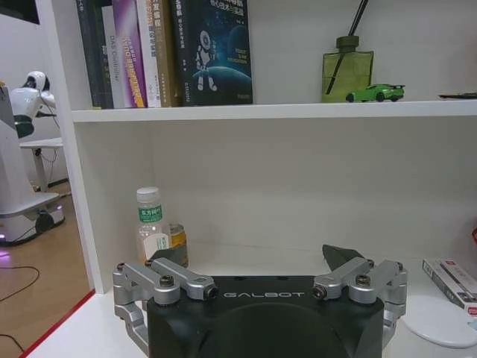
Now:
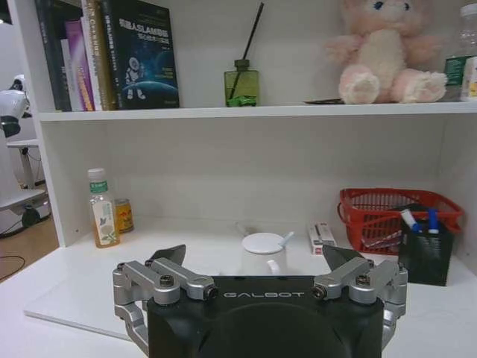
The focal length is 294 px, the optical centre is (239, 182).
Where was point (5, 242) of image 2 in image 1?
[18, 250]
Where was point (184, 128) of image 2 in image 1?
[255, 131]
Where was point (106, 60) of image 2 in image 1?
[169, 33]
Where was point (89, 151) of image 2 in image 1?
[131, 161]
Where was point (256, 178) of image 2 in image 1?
[350, 198]
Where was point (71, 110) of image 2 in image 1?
[113, 106]
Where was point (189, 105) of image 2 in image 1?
[267, 101]
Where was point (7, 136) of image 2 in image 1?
[20, 136]
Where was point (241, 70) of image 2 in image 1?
[345, 51]
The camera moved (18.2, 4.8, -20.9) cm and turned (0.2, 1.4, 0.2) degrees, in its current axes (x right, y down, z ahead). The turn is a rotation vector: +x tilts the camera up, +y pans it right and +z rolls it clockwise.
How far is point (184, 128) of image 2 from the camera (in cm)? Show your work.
Match in image 1: (255, 131)
Lens distortion: small
Corrected for the turn = (255, 131) rotated by (-0.2, -1.4, -0.2) degrees = (248, 132)
Parallax in x = 248 − 184 = 64 px
Pixels from centre = 248 − 239 = 9 px
Depth = (focal length × move right − pixels from centre × move ahead) ÷ parallax = (294 × 18.2 − 9 × (-20.9)) ÷ 64 = (5350.8 − (-188.1)) ÷ 64 = 5538.9 ÷ 64 = 86.5 cm
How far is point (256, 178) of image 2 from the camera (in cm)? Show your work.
Match in image 1: (350, 198)
Lens distortion: small
Corrected for the turn = (350, 198) rotated by (-0.2, -1.4, -0.2) degrees = (342, 199)
Parallax in x = 342 − 256 = 86 px
Pixels from centre = 342 − 239 = 103 px
Depth = (focal length × move right − pixels from centre × move ahead) ÷ parallax = (294 × 18.2 − 103 × (-20.9)) ÷ 86 = (5350.8 − (-2152.7)) ÷ 86 = 7503.5 ÷ 86 = 87.2 cm
